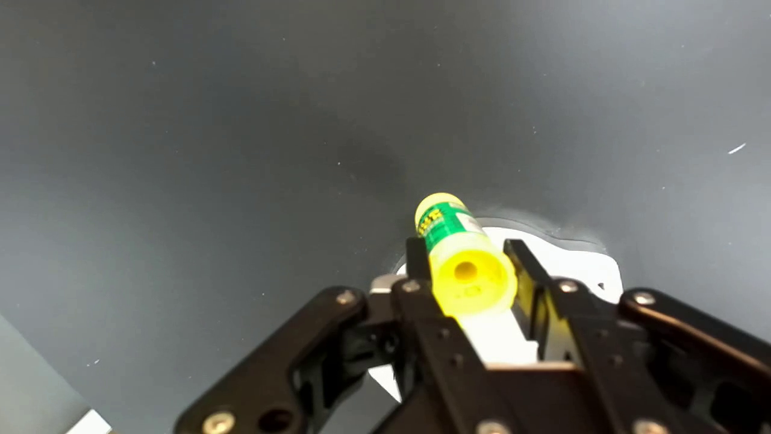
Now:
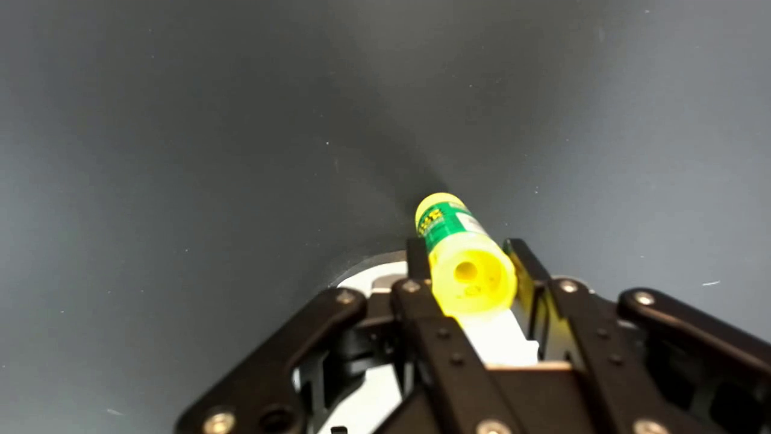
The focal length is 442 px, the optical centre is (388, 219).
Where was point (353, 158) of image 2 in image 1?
[365, 167]
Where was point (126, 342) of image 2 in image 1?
hidden
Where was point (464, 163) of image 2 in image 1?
[460, 132]
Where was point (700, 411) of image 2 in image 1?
on the gripper
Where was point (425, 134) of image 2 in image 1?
[417, 122]
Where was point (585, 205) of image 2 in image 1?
[585, 125]
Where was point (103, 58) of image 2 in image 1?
[139, 167]
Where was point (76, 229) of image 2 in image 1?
[174, 309]
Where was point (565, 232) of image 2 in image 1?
[576, 156]
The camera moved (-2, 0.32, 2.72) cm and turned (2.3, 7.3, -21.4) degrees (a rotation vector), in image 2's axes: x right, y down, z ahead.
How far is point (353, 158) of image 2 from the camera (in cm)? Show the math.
In image 1: (365, 167)
Lens distortion: small
Without the rotation = (365, 167) rotated by (-2.3, -7.3, 21.4) degrees = (327, 169)
Disparity in x = 327 - 353 = -26 px
Pixels from centre = 327 - 388 = -61 px
Depth = (focal length · move right - pixels from centre · move ahead) / disparity = (442 · (-2) - (-61) · 2.72) / (-26) = (-884 - (-165.92)) / (-26) = -718.08 / (-26) = 27.6 cm
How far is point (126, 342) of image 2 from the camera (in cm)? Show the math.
In image 1: hidden, so can't triangulate
Depth ≈ 32.0 cm
